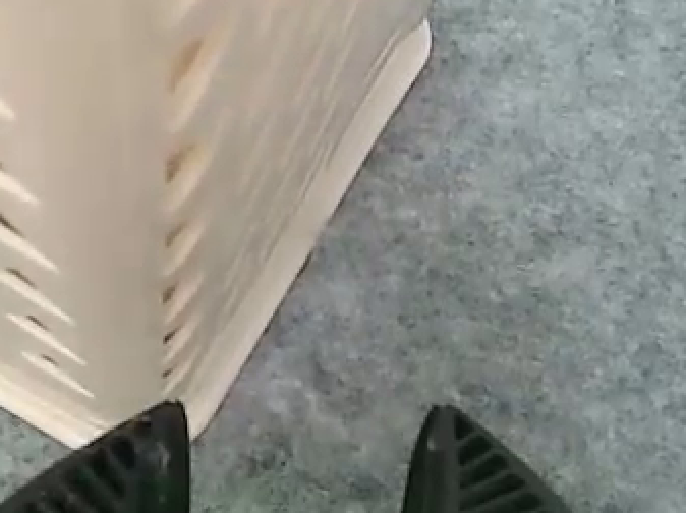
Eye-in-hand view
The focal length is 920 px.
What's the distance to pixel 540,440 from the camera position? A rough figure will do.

7 in

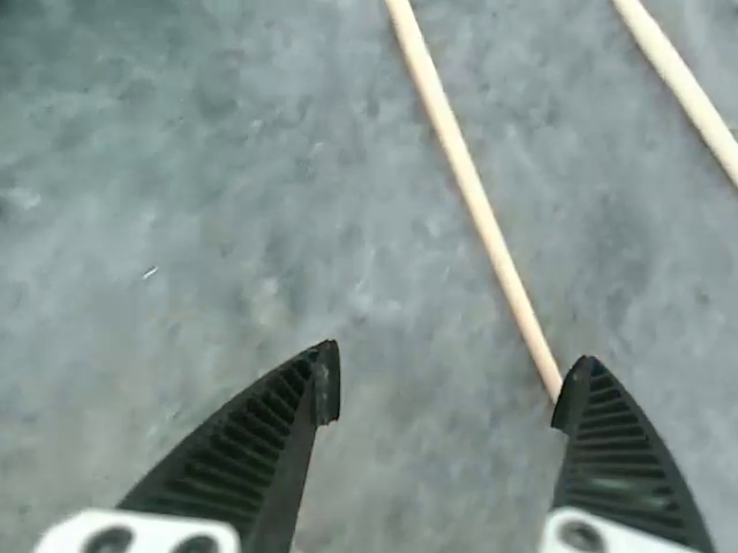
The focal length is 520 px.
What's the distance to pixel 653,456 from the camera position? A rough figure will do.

4 in

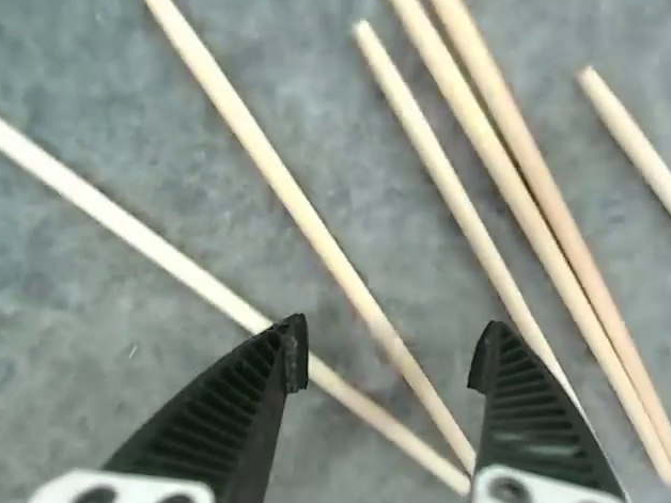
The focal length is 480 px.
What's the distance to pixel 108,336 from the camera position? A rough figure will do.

6 in

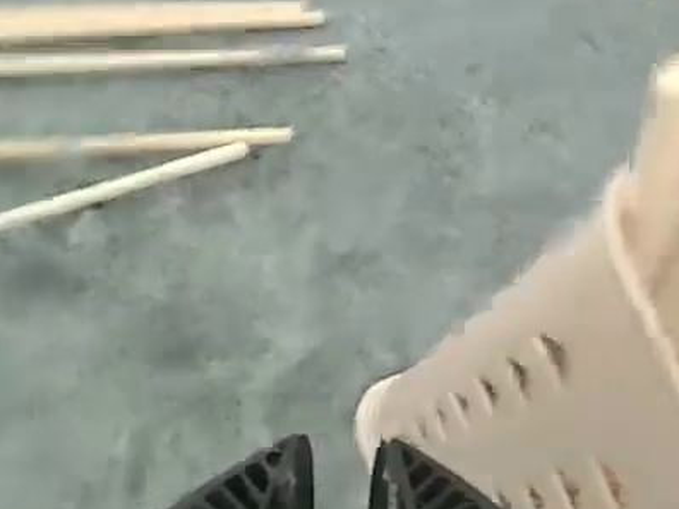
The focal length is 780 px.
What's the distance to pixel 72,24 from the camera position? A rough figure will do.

12 in

